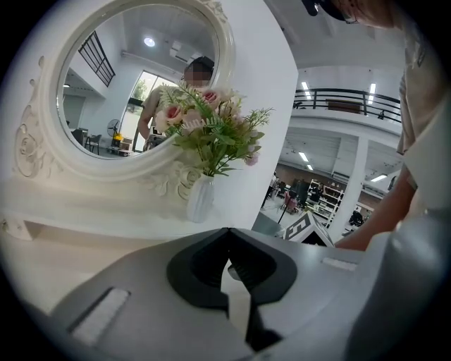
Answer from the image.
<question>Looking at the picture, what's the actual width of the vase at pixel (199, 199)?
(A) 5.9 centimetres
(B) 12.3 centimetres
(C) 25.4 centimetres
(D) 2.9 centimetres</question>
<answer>A</answer>
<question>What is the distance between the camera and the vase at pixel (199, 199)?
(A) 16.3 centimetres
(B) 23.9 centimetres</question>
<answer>B</answer>
